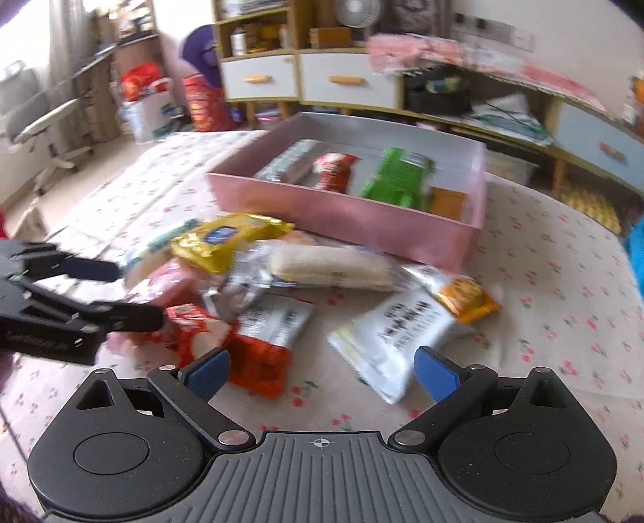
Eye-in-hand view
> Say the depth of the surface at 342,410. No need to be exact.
16cm
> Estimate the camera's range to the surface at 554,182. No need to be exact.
83cm
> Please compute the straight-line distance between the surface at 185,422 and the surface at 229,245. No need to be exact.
17cm
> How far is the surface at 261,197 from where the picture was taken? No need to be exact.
26cm
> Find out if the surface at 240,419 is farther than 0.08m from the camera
Yes
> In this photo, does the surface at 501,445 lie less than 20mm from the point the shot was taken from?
No
